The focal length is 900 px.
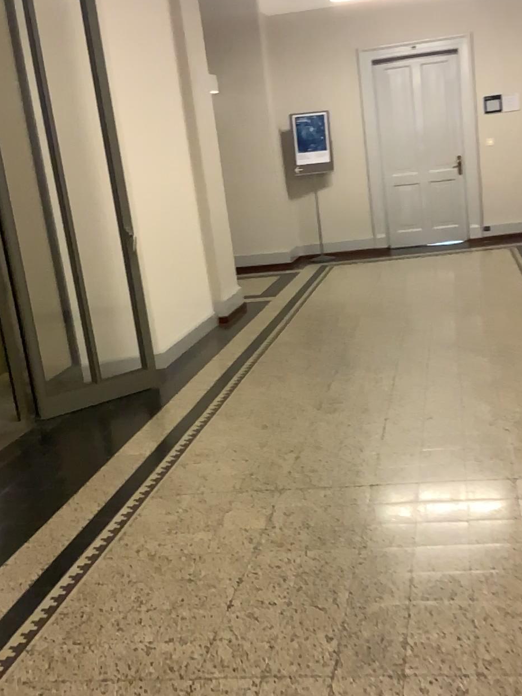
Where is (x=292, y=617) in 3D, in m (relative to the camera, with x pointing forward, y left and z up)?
(2.85, -0.10, -0.86)

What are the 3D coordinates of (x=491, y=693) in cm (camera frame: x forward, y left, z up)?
(233, -60, -91)

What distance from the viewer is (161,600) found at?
121 inches

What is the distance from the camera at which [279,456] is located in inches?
170

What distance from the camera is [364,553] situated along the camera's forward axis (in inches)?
127

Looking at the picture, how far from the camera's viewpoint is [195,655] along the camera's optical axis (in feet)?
8.92

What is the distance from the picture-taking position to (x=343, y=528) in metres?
3.45

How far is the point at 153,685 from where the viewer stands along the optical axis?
2.60m

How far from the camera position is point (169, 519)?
12.3 feet

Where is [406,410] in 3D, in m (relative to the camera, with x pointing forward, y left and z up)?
(4.74, -0.77, -0.33)

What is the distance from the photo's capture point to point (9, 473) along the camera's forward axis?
4.59 m

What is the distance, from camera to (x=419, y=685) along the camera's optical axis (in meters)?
2.41
